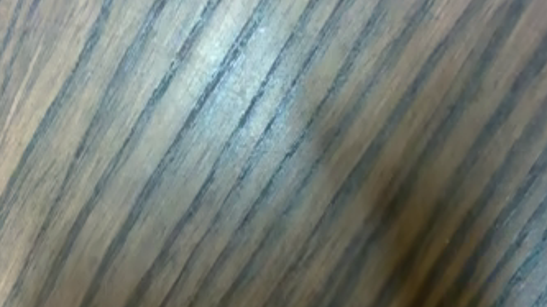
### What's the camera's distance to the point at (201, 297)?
around 10.4 cm

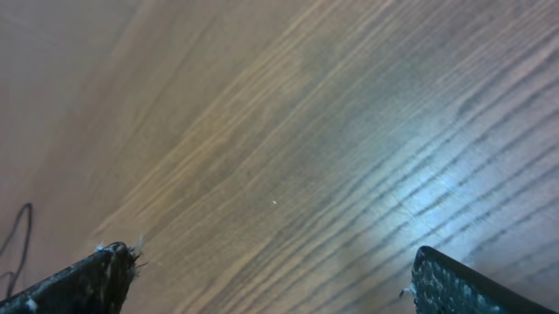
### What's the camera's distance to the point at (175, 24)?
around 42.1 cm

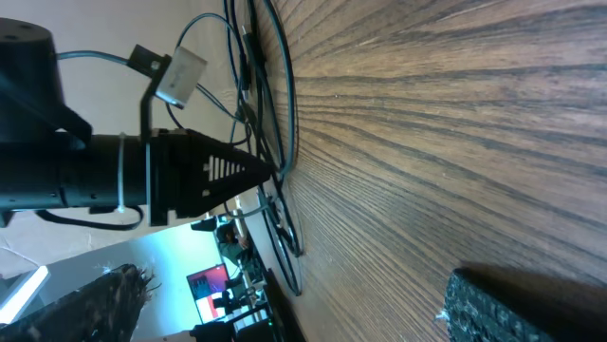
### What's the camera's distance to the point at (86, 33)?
around 83.8 cm

